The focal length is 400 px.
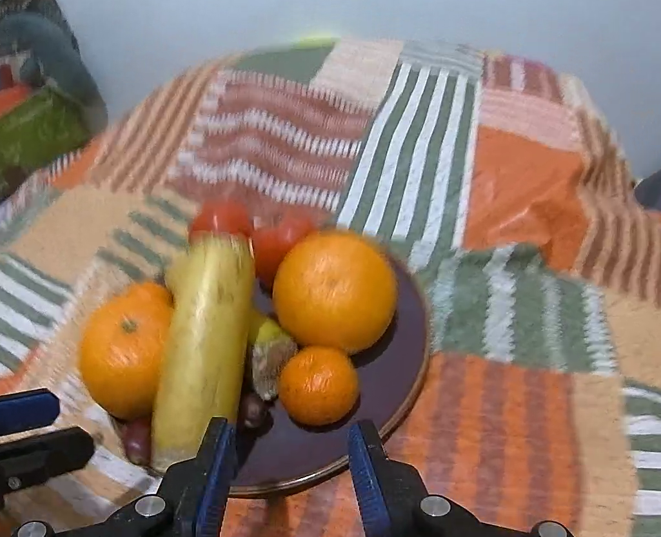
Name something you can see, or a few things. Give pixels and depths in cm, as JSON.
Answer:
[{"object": "small mandarin", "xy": [318, 385], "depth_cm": 17.0}, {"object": "long yellow fruit", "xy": [207, 353], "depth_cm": 15.4}, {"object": "dark purple plate", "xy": [420, 327], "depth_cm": 20.6}]

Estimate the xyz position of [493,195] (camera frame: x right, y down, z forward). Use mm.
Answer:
(137, -66, 315)

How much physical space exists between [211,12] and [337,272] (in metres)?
1.262

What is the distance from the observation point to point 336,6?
1008 mm

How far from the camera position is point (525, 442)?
0.160 metres

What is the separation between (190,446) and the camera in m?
0.138

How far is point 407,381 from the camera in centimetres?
18.4

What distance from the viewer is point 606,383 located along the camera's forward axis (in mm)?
181

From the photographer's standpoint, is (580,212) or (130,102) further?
(130,102)

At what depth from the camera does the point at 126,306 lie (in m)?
0.184

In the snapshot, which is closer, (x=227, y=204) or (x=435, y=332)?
(x=435, y=332)

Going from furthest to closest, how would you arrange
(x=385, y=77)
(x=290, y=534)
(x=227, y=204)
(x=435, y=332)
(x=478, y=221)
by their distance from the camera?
(x=385, y=77)
(x=478, y=221)
(x=227, y=204)
(x=435, y=332)
(x=290, y=534)

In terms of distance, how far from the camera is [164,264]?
0.947 feet

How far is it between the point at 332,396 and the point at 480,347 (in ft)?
0.306

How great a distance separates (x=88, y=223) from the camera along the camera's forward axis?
344 mm

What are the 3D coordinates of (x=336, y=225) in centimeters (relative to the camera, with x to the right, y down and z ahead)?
(0.6, -3.5, 32.8)

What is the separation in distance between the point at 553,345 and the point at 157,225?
301mm

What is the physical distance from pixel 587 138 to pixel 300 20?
982 mm
